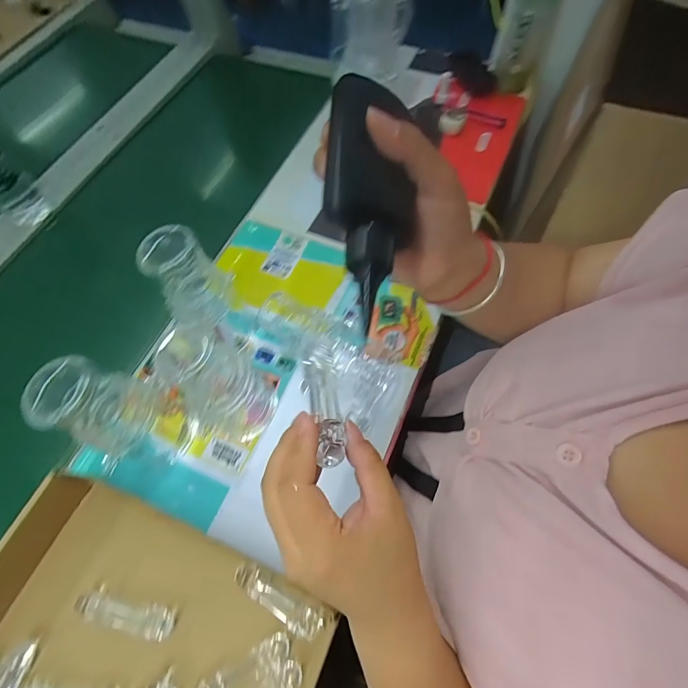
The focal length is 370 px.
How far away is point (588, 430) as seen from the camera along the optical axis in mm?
215

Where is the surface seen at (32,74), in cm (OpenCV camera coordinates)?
(-87.8, -75.9, 105.7)

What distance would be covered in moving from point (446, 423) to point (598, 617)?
273mm

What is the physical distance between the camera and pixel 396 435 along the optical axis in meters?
0.433

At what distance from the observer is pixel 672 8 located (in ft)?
1.144

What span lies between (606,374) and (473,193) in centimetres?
67.5

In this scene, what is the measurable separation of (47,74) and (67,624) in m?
1.366

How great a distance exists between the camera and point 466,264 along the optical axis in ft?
0.833

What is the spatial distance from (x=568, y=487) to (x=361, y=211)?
19.4 centimetres

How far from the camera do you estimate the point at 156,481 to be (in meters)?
0.393

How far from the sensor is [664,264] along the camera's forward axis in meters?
0.242

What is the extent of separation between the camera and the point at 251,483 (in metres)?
0.403

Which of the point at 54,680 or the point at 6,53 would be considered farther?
the point at 6,53

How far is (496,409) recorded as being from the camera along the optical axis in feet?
0.913

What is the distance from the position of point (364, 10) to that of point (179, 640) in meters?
0.785

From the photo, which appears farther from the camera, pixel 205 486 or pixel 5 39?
pixel 5 39

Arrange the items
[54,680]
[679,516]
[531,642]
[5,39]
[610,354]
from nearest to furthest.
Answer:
1. [679,516]
2. [531,642]
3. [610,354]
4. [54,680]
5. [5,39]

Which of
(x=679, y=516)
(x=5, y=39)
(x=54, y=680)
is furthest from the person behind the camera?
(x=5, y=39)

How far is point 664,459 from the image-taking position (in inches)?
7.16

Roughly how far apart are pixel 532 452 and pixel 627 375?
73 mm

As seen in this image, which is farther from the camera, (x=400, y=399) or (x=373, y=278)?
(x=400, y=399)

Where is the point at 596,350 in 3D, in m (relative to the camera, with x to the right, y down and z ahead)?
(0.166, 0.005, 0.237)

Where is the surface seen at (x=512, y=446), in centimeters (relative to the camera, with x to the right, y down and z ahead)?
(11.7, 7.1, 24.9)
